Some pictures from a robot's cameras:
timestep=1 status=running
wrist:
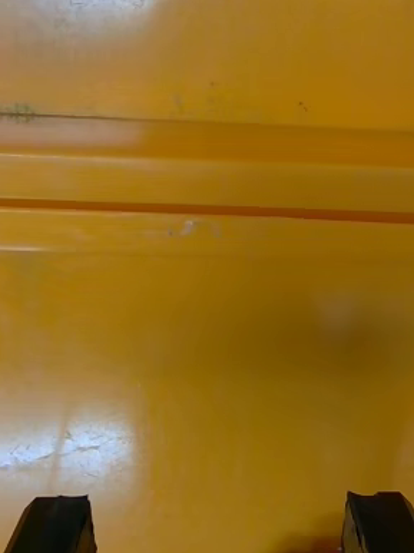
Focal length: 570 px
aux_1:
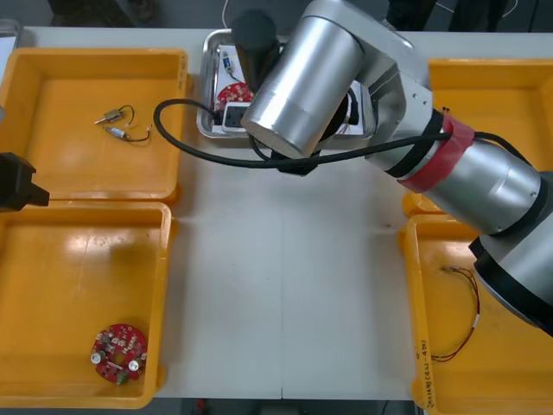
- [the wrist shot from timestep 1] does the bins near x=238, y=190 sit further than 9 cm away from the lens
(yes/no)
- Yes
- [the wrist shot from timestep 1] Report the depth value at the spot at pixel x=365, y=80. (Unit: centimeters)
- 23.1 cm
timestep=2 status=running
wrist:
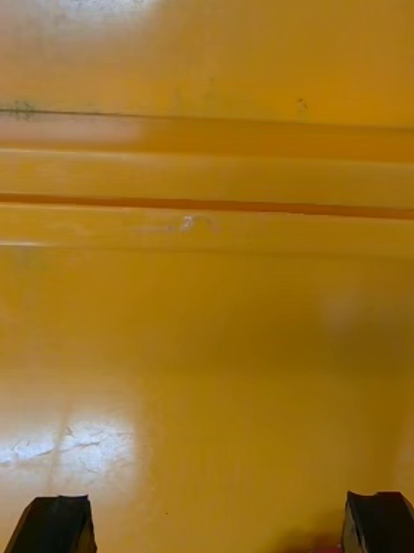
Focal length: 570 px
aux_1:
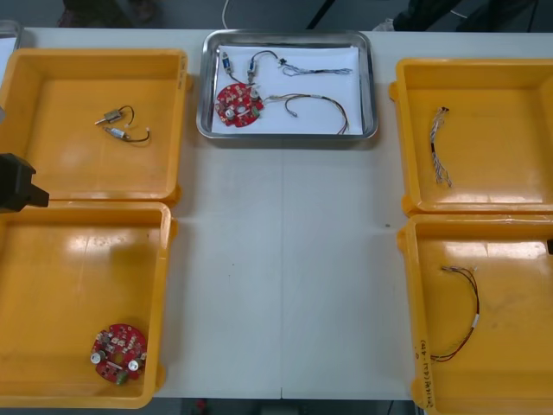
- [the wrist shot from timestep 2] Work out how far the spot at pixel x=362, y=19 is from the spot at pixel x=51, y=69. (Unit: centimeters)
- 12.9 cm
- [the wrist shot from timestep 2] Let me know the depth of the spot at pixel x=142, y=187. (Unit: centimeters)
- 17.9 cm
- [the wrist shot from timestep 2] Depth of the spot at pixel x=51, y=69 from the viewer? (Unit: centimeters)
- 22.4 cm
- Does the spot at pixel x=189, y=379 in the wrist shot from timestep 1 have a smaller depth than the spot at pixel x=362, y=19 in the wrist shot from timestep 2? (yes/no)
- No
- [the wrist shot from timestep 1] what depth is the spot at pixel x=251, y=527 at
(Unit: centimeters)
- 31.4 cm
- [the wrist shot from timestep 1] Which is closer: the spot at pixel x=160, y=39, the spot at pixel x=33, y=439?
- The spot at pixel x=160, y=39
